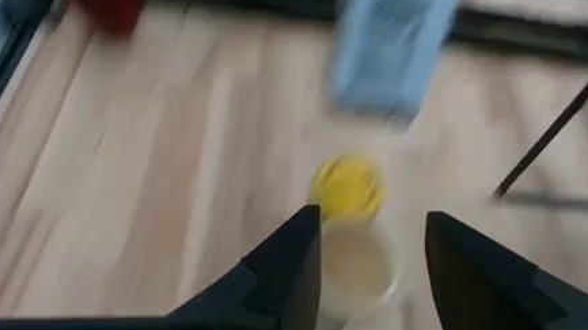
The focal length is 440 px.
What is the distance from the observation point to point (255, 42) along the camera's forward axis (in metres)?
0.511

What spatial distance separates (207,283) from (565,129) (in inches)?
17.49

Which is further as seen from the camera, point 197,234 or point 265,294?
point 197,234

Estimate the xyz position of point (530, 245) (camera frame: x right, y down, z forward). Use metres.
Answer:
(0.230, 0.078, 0.409)

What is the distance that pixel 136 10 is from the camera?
46.3cm

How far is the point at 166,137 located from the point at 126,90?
0.071 metres

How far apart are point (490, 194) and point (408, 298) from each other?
15.0cm

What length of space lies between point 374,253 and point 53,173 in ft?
0.931

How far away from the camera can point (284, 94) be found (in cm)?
47.4

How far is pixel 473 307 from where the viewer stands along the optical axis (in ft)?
0.248

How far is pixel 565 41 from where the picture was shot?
579mm

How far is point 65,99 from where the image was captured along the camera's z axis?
43.4 cm

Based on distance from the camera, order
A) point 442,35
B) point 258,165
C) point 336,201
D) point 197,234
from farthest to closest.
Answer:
point 258,165 → point 197,234 → point 336,201 → point 442,35

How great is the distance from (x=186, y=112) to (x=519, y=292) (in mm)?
412

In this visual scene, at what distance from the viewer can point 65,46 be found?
47.0 cm

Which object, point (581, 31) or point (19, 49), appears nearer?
point (19, 49)

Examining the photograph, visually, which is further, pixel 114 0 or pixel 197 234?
pixel 114 0

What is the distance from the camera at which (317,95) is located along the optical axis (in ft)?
1.571

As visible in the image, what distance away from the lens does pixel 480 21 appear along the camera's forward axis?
0.575 meters

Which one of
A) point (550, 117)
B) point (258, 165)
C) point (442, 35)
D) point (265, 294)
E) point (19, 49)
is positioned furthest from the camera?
point (550, 117)

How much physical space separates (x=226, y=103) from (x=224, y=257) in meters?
0.164

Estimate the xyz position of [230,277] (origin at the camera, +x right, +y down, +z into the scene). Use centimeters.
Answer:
(-1.0, 1.8, 7.1)

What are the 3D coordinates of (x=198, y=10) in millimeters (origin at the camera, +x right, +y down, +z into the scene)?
(-111, -183, 527)
